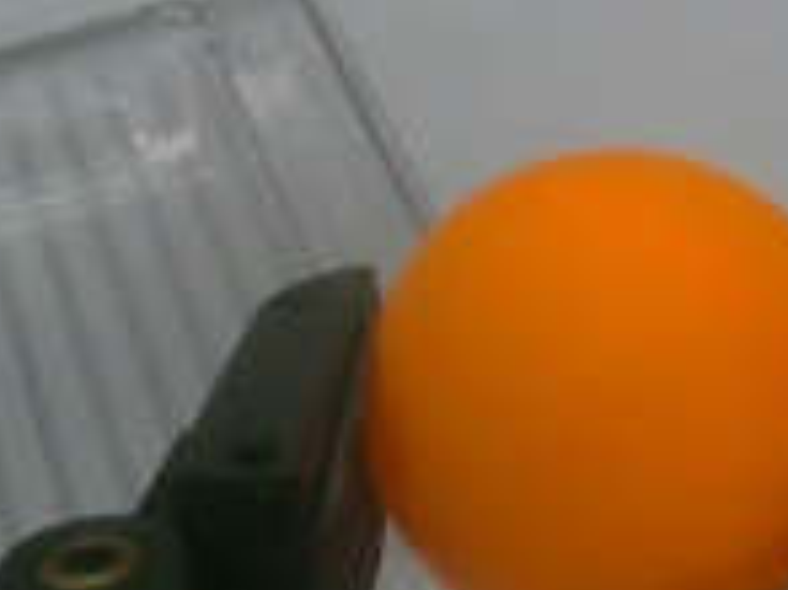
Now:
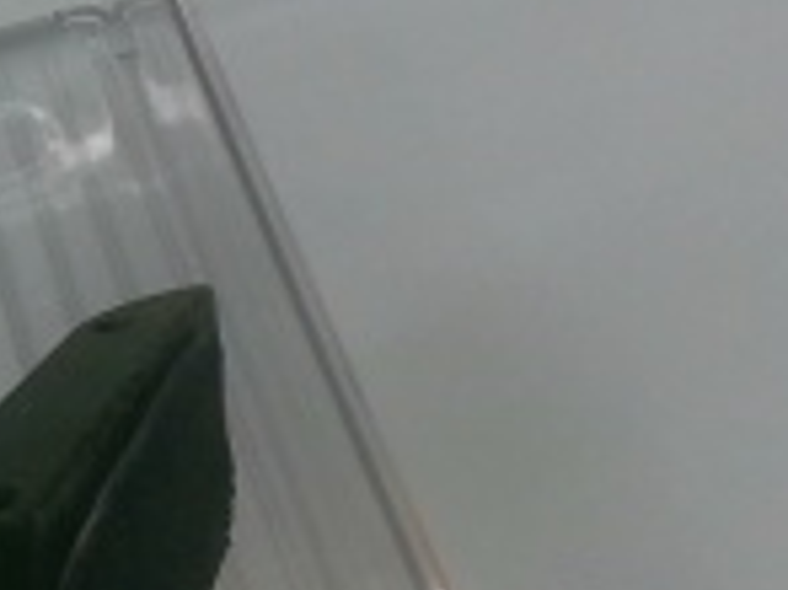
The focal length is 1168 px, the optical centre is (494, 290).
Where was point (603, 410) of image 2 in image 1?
hidden
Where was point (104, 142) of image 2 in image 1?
[191, 130]
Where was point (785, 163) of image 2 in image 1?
out of view
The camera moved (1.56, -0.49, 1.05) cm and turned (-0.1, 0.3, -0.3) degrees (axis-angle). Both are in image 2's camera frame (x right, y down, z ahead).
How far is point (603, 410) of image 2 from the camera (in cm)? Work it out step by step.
Match in image 1: hidden, so can't triangulate
Depth by eye ≈ 21.5 cm
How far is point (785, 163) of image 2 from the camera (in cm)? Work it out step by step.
Match in image 1: out of view, so can't triangulate
Depth by eye ≈ 25.0 cm
